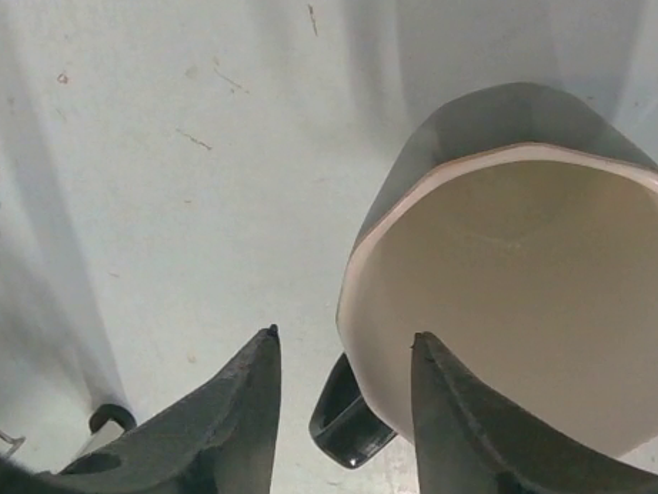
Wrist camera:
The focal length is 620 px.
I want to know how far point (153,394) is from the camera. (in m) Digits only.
0.313

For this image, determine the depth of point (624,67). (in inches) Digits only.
8.2

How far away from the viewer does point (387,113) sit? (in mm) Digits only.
231

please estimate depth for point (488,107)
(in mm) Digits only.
222

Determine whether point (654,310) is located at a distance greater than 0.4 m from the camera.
No.

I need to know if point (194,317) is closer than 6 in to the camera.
No.

